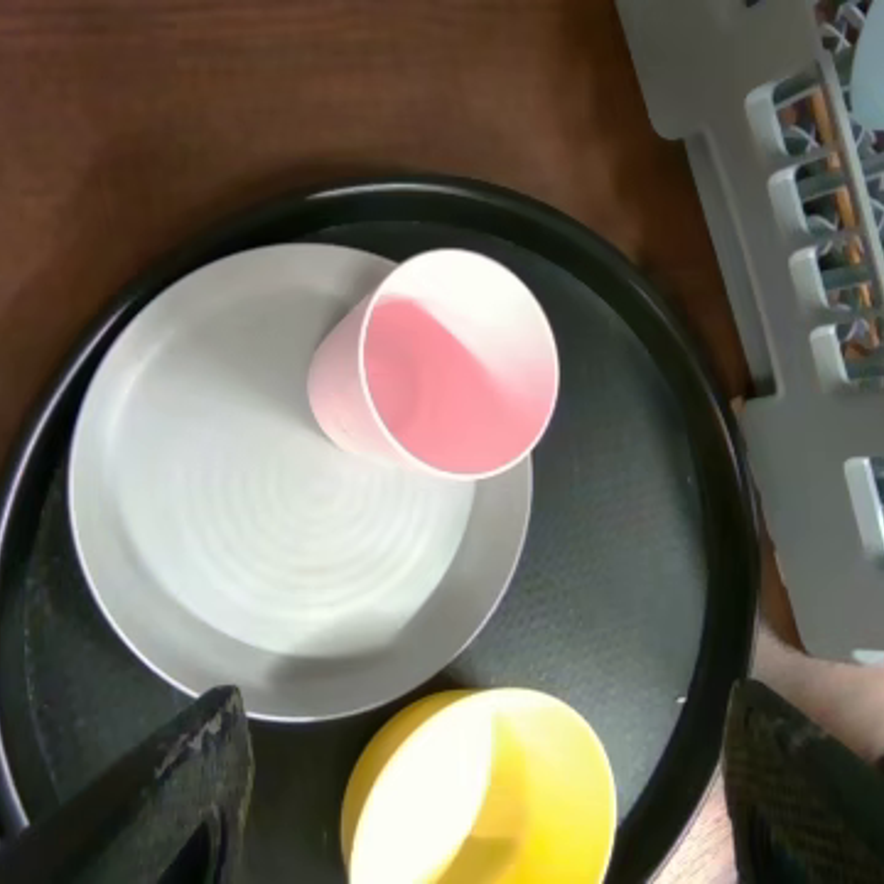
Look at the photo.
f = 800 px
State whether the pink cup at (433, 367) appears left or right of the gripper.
left

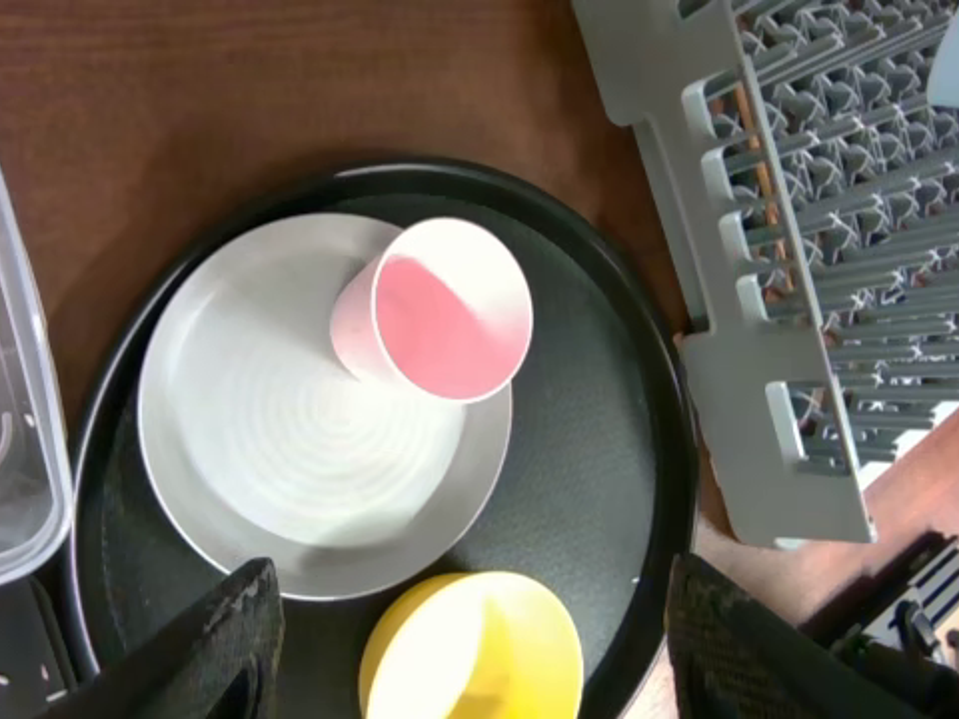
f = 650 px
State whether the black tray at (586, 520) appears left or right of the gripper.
right

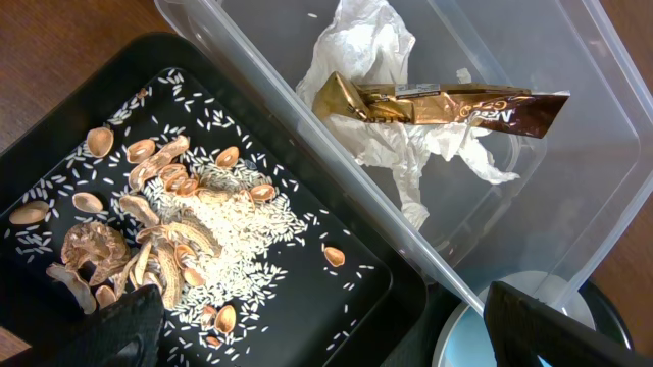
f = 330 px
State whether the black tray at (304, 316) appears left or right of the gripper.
left

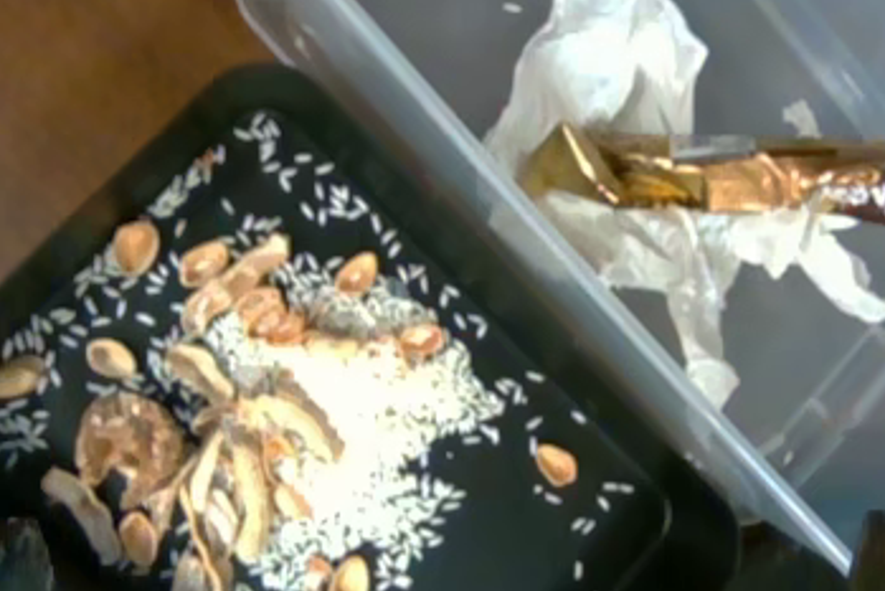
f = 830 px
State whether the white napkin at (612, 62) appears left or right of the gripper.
right

